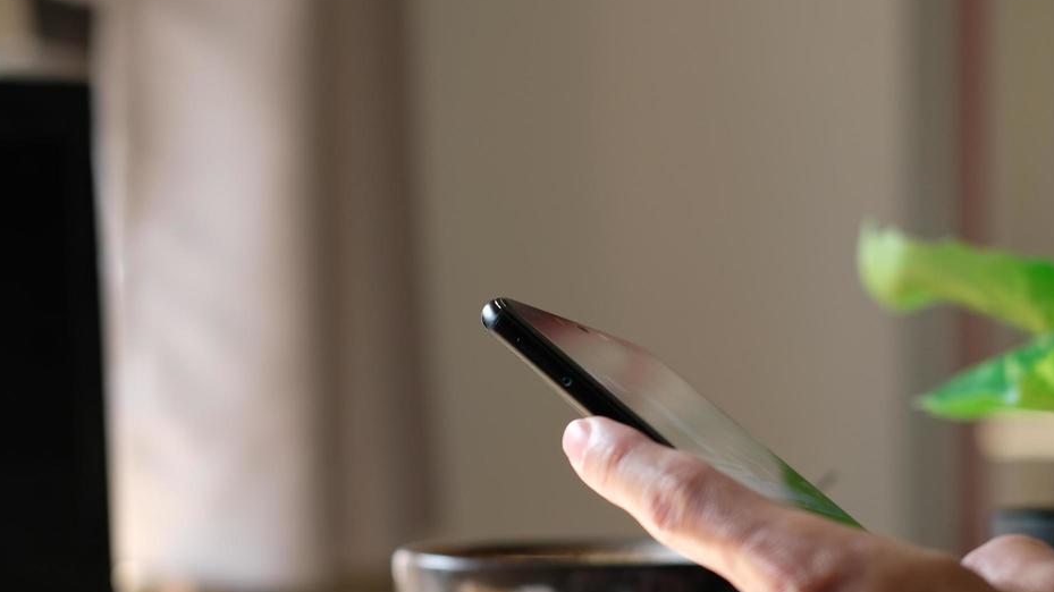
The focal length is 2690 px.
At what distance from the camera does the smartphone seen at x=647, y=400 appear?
0.667 meters.
